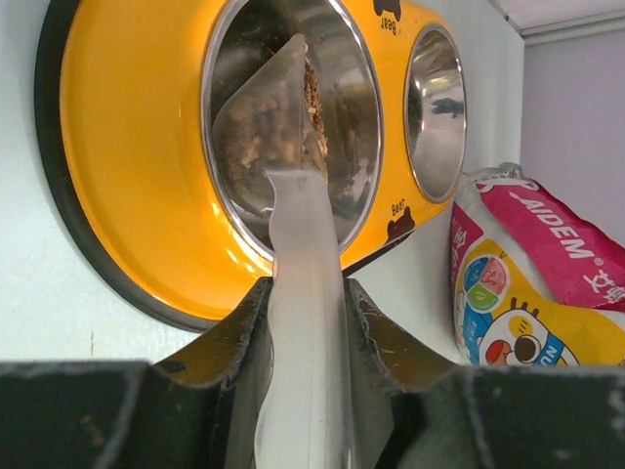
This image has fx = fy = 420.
<question>Find the depth of the spot at pixel (69,166). In millimetres, please.</question>
<answer>159mm</answer>
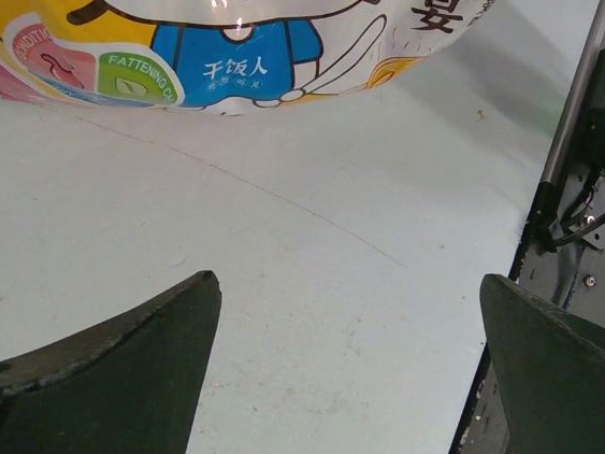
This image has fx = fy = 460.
<question>Find the depth of the spot at pixel (58,372). In millimetres, please.</question>
<answer>77mm</answer>
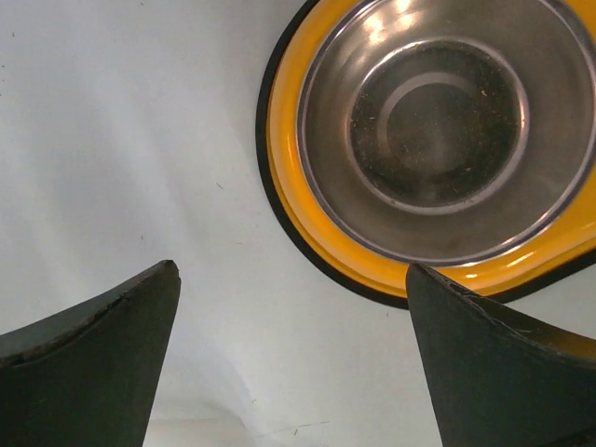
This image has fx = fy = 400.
<question>Find the depth of the spot at pixel (204,378). In millimetres, please.</question>
<answer>305mm</answer>
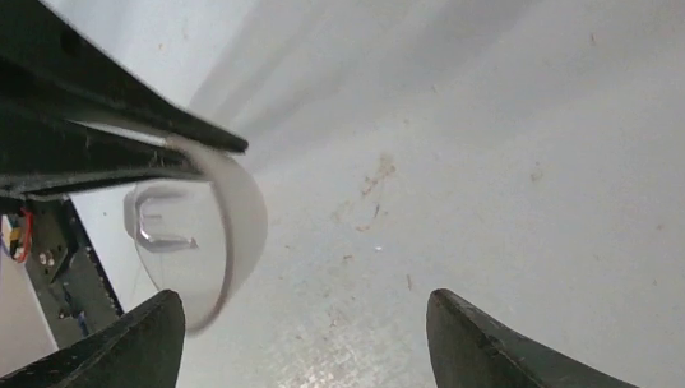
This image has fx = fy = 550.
<question>Find the depth of the spot at pixel (375,100). In millimetres, please.</question>
<answer>268mm</answer>
